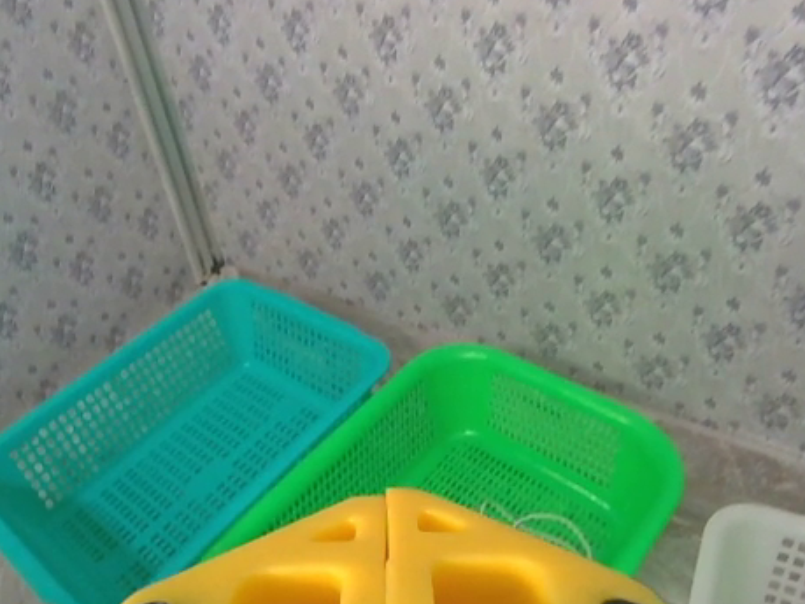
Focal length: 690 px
Operator: Is the teal basket at (107,488) on the right-hand or left-hand side of the white basket at (798,594) in this picture?
Robot: left
Operator: Answer down or up: on screen, which way is the green basket at (474,427) from the white basket at (798,594)?
Robot: up
Operator: Is the teal basket at (107,488) narrow enough for the robot's fingers, which open to 16 centimeters?
Robot: no
